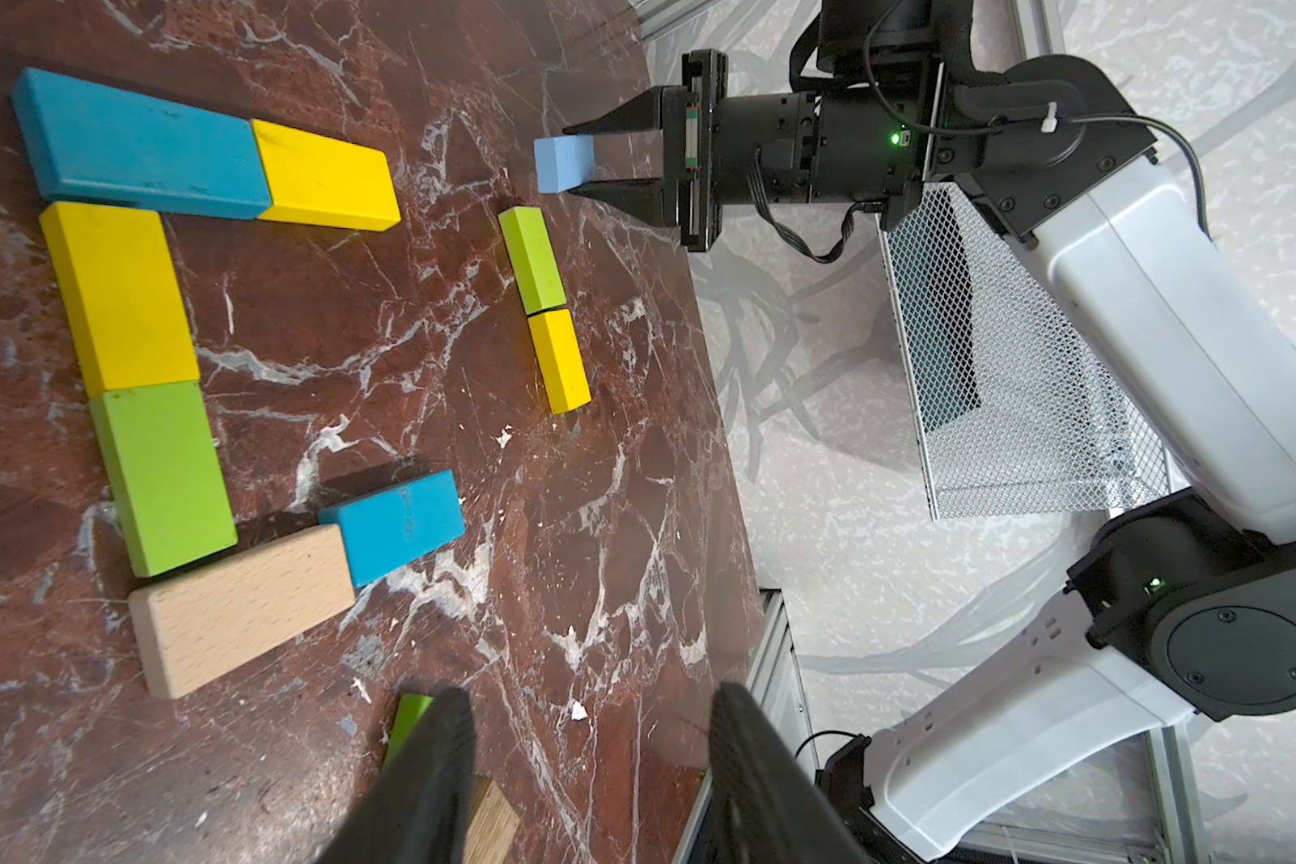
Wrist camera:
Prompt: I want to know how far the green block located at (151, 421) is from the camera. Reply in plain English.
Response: The depth of the green block located at (151, 421) is 15.8 centimetres.

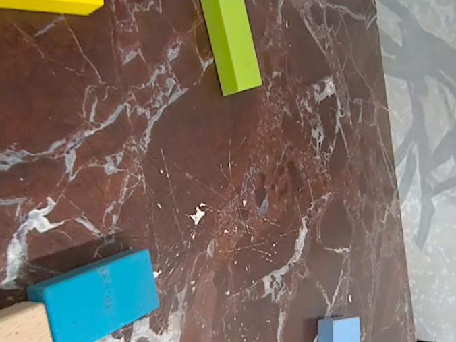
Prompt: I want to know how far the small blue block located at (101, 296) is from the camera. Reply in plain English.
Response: The depth of the small blue block located at (101, 296) is 20.4 centimetres.

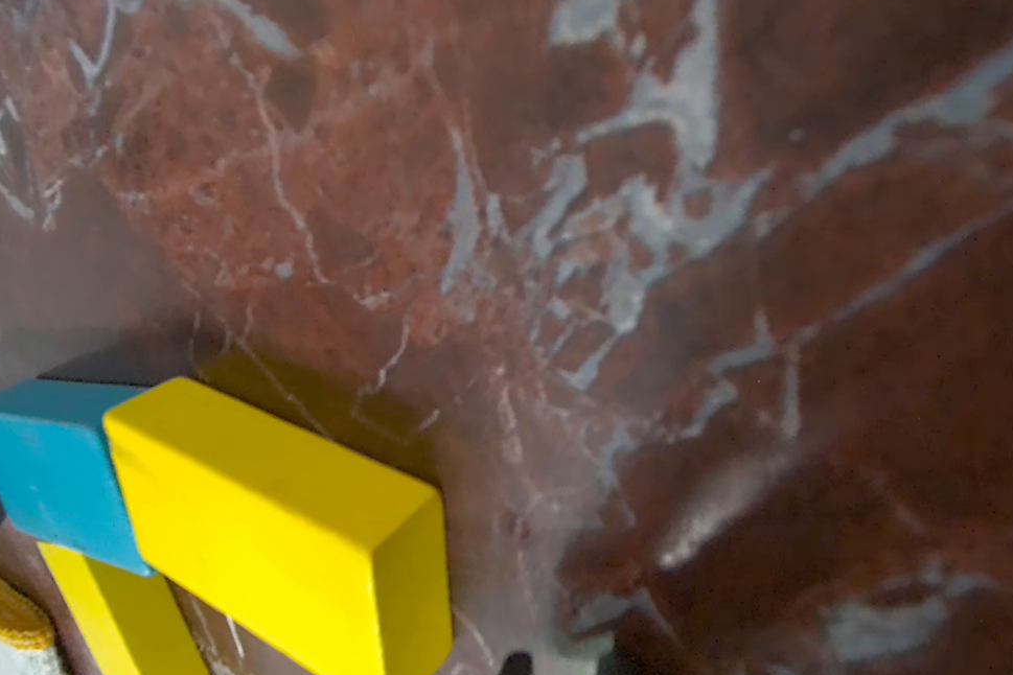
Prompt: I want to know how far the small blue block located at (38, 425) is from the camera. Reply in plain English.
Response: The depth of the small blue block located at (38, 425) is 13.3 centimetres.

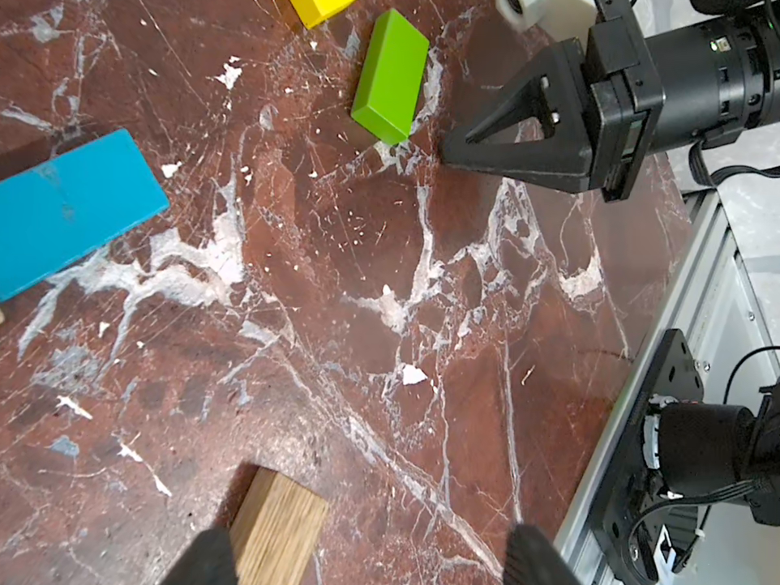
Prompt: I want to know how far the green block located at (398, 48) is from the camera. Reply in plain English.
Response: The depth of the green block located at (398, 48) is 28.8 centimetres.

